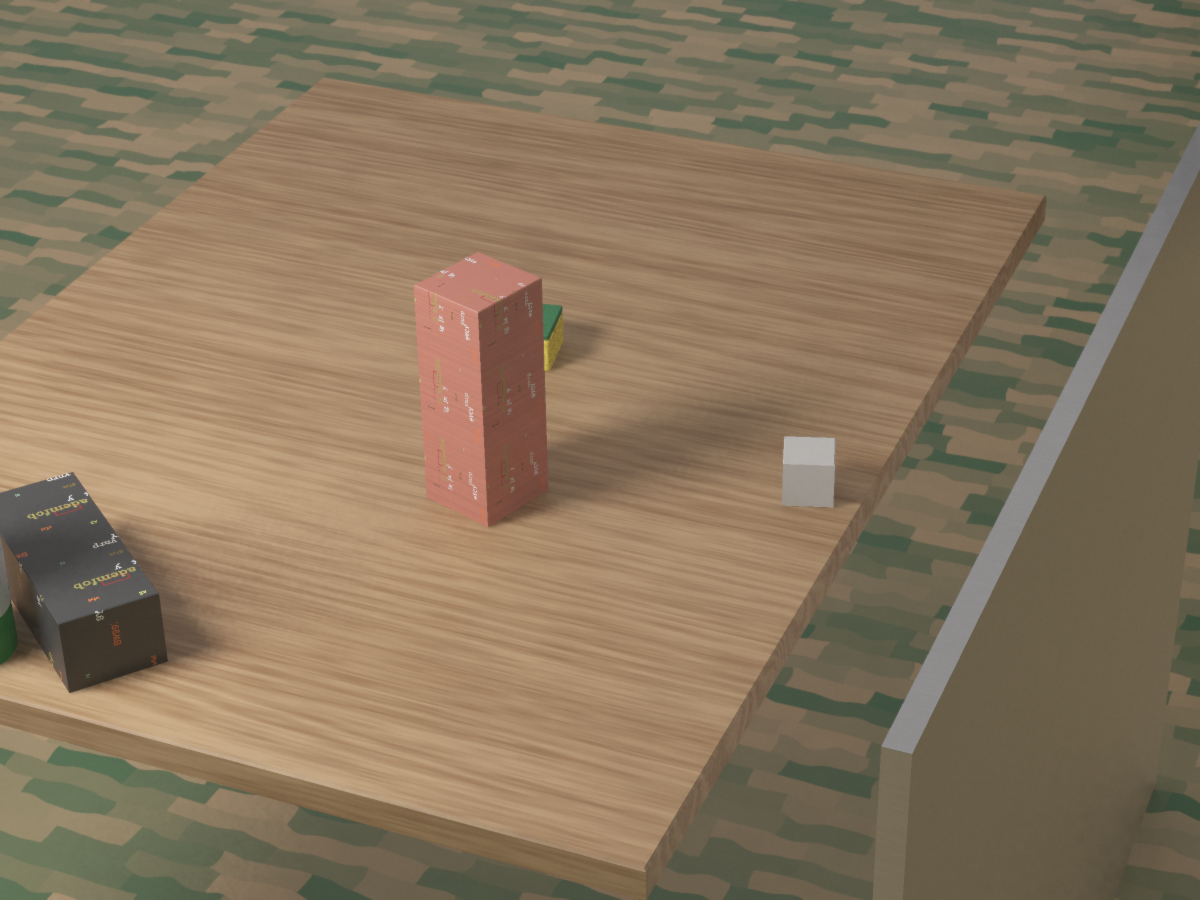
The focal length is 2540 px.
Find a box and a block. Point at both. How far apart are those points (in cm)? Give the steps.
Box: pixel (78, 584), depth ≈ 191.5 cm
Block: pixel (808, 472), depth ≈ 208.8 cm
Offset across the image ≈ 57.1 cm
Depth offset = 208.8 - 191.5 = 17.3 cm
Distance = sqrt(offset across the image^2 + depth offset^2) = sqrt(57.1^2 + 17.3^2) = 59.7 cm
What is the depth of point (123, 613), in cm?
189.7
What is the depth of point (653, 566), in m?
2.037
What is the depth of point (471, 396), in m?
2.028
